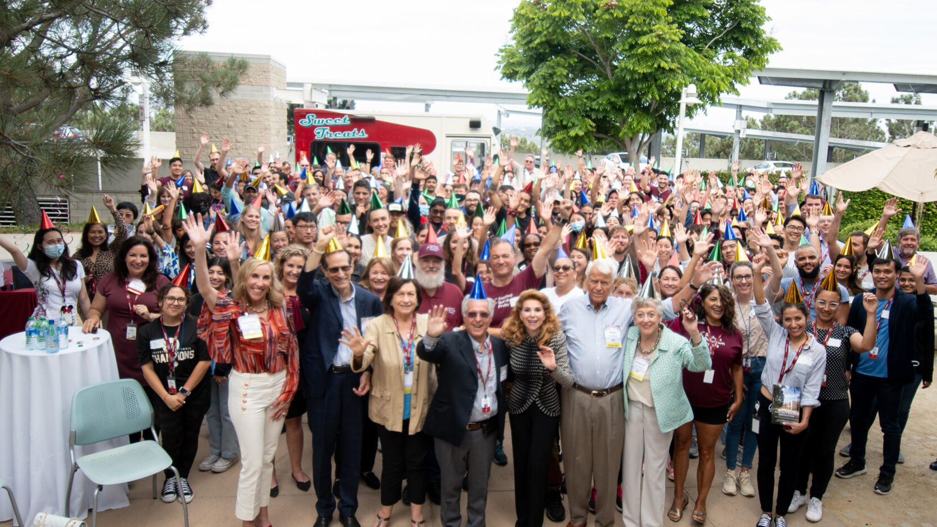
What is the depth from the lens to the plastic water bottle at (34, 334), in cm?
437.9
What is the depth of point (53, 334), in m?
4.348
